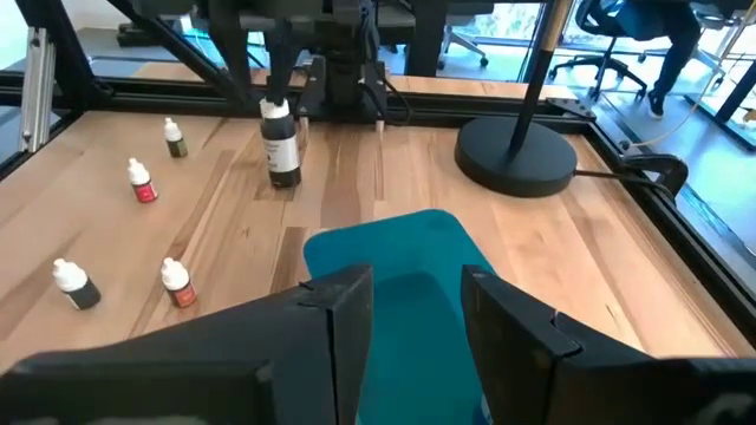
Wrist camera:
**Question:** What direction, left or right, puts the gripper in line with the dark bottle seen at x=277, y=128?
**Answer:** Left

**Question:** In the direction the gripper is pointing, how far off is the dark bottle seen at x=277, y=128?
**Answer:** Roughly 0.291 meters

